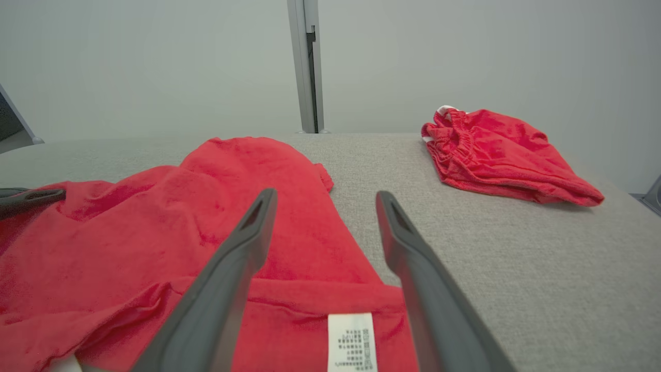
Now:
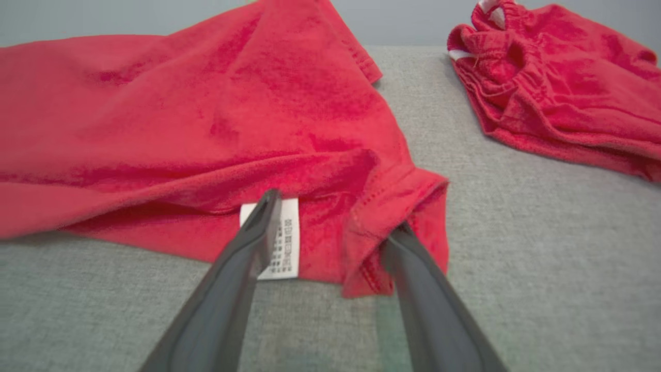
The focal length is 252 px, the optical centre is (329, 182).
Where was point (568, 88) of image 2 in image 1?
[488, 155]
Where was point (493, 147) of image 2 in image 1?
[447, 188]
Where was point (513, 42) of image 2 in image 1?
[454, 133]
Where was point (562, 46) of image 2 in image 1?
[487, 133]
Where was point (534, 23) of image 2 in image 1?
[469, 121]
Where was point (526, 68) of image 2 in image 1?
[458, 146]
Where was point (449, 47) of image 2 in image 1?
[422, 135]
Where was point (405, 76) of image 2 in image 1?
[396, 152]
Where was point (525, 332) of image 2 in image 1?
[457, 265]
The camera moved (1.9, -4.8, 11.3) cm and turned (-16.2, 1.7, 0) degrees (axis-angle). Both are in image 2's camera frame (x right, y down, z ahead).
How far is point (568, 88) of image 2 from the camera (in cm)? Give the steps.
Match in image 1: (488, 155)
Lens distortion: too large to triangulate
Depth ~ 15.2 cm
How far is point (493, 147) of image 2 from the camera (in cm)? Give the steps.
Match in image 1: (447, 188)
Lens distortion: small
Without the rotation = (447, 188) rotated by (16.2, -1.7, 0) degrees = (442, 116)
Shift in x = 442 - 493 = -51 px
Pixels from centre = 442 - 329 = 113 px
Depth = (focal length * move right - pixels from centre * move ahead) / shift = (252 * 1.9 - 113 * 11.3) / (-51) = (478.8 - 1276.9) / (-51) = -798.1 / (-51) = 15.6 cm
